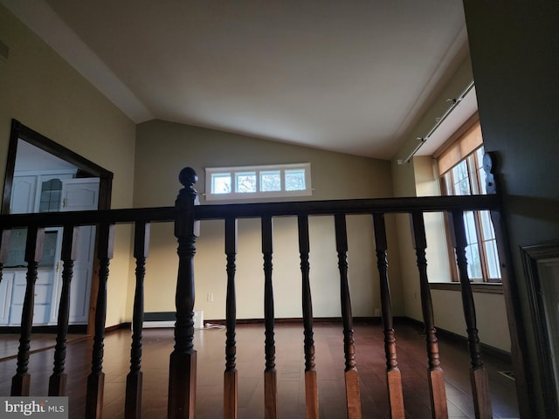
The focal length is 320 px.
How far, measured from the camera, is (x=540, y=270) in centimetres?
81

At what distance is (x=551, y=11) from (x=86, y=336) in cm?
464

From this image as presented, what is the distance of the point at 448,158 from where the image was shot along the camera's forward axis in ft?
11.4

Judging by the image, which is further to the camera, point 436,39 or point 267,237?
point 436,39

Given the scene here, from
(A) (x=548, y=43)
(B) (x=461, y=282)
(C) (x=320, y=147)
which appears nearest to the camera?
(A) (x=548, y=43)

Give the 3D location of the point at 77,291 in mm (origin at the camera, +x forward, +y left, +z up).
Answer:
(3980, 2550, -1041)

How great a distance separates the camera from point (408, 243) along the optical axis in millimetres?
4180

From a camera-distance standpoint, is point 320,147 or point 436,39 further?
point 320,147

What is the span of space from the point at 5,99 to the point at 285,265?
3560 millimetres

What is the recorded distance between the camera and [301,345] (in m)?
2.89

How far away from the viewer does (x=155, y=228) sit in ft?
15.7

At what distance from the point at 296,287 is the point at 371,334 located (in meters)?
1.38

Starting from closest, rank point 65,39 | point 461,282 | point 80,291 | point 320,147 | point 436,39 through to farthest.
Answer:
point 461,282, point 436,39, point 65,39, point 80,291, point 320,147

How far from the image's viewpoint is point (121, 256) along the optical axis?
14.8 ft

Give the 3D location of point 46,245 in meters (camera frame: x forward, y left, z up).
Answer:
(4.71, 3.47, -0.54)

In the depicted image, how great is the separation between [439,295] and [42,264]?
543 cm

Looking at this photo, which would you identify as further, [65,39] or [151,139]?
[151,139]

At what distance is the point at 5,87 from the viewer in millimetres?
2779

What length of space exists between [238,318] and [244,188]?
1.92 m

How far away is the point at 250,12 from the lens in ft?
8.10

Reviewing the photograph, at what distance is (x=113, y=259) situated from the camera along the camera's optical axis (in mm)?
4285

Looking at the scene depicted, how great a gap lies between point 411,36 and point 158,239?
4.10 m

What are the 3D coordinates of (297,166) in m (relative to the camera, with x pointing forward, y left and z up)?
(4.85, -0.28, 0.66)
